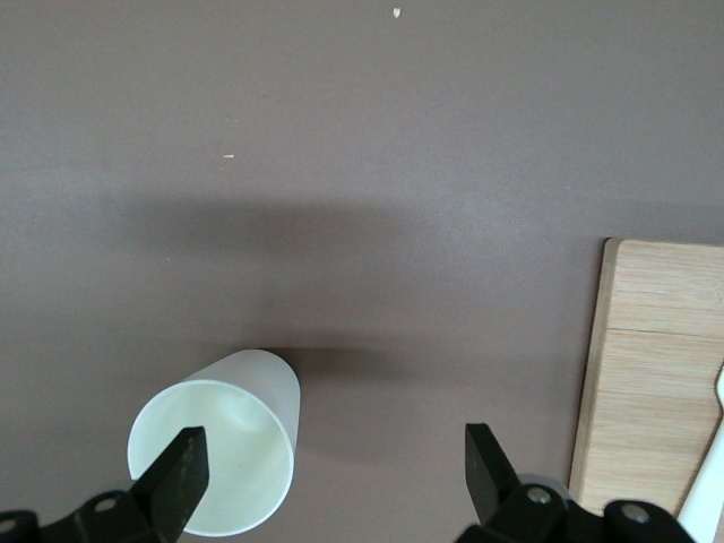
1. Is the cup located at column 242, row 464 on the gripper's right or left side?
Left
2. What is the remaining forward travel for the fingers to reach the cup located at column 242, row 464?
7.0 centimetres
